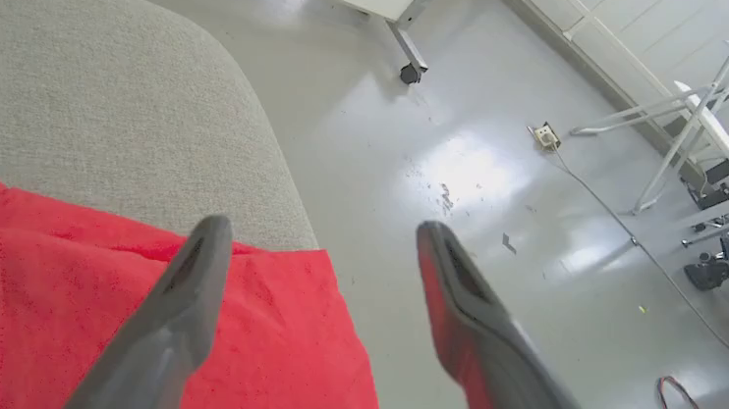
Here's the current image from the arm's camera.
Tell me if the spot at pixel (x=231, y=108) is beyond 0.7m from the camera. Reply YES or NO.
NO.
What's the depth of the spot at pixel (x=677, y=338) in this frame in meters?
It's about 1.749m away.
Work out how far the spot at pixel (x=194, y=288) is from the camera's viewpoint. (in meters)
Somewhere near 0.085m.
